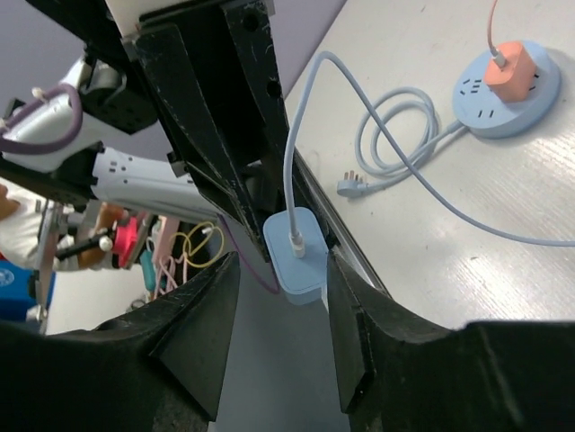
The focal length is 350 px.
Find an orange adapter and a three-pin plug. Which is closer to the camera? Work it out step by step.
Orange adapter: at (510, 72), depth ≈ 32.9 cm
Three-pin plug: at (350, 186), depth ≈ 52.8 cm
Depths: 32.9 < 52.8
Answer: orange adapter
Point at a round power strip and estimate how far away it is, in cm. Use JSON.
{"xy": [539, 103], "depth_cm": 35.0}
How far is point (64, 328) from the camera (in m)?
2.435
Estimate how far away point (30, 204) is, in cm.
134.7
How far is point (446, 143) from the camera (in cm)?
44.6
